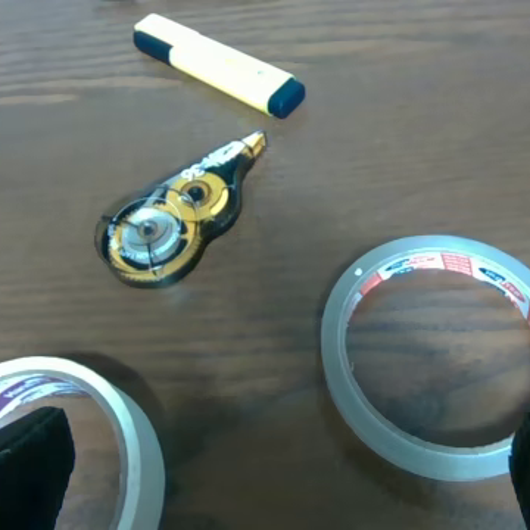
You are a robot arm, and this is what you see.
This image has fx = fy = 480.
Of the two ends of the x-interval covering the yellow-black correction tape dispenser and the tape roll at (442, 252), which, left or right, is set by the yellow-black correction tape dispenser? Left.
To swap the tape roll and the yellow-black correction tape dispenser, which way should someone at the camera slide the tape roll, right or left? Left.
